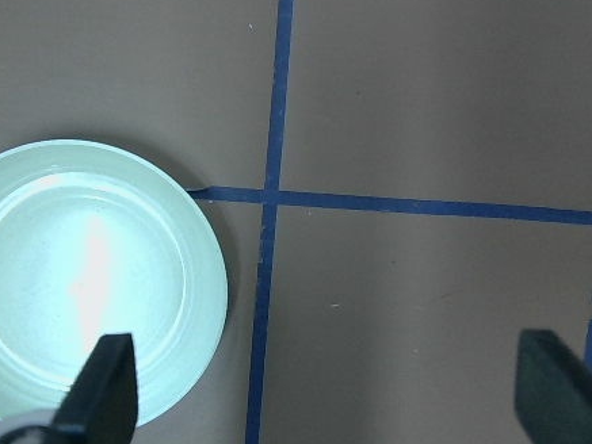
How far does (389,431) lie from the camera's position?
46.5cm

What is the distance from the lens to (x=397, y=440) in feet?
1.530

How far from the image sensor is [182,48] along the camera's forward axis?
1.343ft

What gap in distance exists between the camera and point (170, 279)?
16.84 inches

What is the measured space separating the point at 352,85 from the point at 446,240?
125 millimetres

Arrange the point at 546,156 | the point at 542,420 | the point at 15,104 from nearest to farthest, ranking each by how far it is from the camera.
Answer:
the point at 542,420 < the point at 15,104 < the point at 546,156

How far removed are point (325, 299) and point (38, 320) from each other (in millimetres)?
196

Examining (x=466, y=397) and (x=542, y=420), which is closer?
(x=542, y=420)

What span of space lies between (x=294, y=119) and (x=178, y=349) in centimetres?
17.4

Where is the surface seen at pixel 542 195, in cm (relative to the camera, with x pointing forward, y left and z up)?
(44.5, -17.1, 1.9)

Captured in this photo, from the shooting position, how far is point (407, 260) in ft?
1.458

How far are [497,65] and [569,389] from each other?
0.346m

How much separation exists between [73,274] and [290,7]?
0.752 ft

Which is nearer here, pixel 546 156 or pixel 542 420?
pixel 542 420

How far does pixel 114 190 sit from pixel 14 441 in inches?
12.92

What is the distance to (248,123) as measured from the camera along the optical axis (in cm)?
42.1

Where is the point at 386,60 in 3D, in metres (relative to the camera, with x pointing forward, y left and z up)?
(0.421, -0.061, 0.108)

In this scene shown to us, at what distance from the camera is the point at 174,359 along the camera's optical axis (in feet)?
1.409

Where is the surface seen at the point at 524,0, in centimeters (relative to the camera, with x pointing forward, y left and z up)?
(42.2, -15.3, 14.8)

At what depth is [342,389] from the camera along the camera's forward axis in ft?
1.498

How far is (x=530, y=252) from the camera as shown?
450 millimetres

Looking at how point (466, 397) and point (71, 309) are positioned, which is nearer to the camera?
point (71, 309)

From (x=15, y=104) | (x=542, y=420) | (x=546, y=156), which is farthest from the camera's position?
(x=546, y=156)
